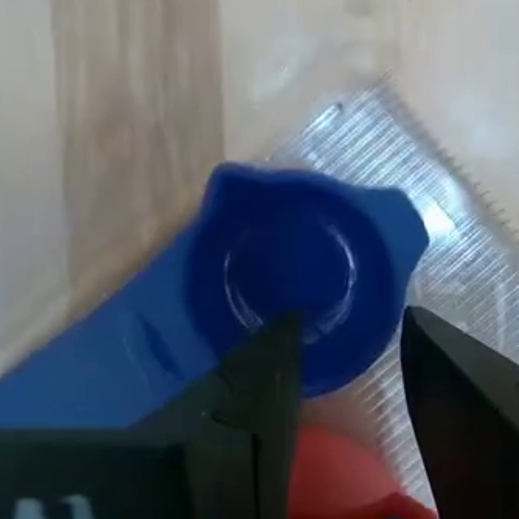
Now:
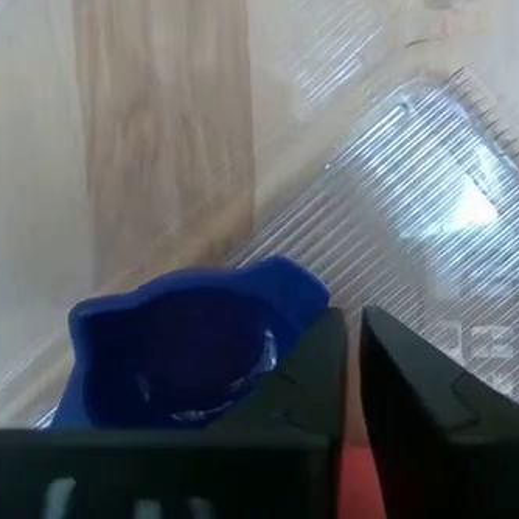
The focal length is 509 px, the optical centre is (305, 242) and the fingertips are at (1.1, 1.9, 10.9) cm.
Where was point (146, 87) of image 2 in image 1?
[122, 101]
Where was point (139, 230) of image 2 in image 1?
[110, 233]
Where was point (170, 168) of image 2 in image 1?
[144, 178]
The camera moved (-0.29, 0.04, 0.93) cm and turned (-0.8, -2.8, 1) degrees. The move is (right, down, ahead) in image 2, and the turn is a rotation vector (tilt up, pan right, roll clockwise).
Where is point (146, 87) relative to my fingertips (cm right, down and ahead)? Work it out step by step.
Match in image 1: (122, 101)
Lens distortion: small
Corrected for the turn = (122, 101) rotated by (0.8, 2.8, -1) degrees = (147, 99)
Shift in y = 99 − 87 = 12 px
Pixels from centre = 99 − 242 = -143 px
Depth = (focal length × move down − pixels from centre × move ahead) / shift = (509 × 0.04 − (-143) × 0.93) / 12 = (20.36 − (-132.99)) / 12 = 153.35 / 12 = 12.8 cm
Right of the camera = (x − centre x) × depth / focal length = (146 − 305) × 12.8 / 509 = -4.0 cm
Down from the camera = (y − centre y) × depth / focal length = (87 − 242) × 12.8 / 509 = -3.9 cm
From the fingertips = (right, down, depth) − fingertips = (-4.0, -3.9, 12.8) − (1.1, 1.9, 10.9) = (-5.1, -5.8, 1.9) cm
Between the fingers? no
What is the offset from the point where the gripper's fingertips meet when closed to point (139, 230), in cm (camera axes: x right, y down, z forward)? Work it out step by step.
Match in image 1: (110, 233)
Lens distortion: small
Corrected for the turn = (110, 233) rotated by (0.8, 2.8, -1) degrees = (138, 229)
Shift in x = 138 − 139 = -1 px, too small to triangulate
Estimated depth ≈ 13.7 cm
Right of the camera = (x − centre x) × depth / focal length = (139 − 305) × 13.7 / 509 = -4.5 cm
Down from the camera = (y − centre y) × depth / focal length = (230 − 242) × 13.7 / 509 = -0.3 cm
From the fingertips = (right, down, depth) − fingertips = (-4.5, -0.3, 13.7) − (1.1, 1.9, 10.9) = (-5.6, -2.2, 2.8) cm
Between the fingers? no
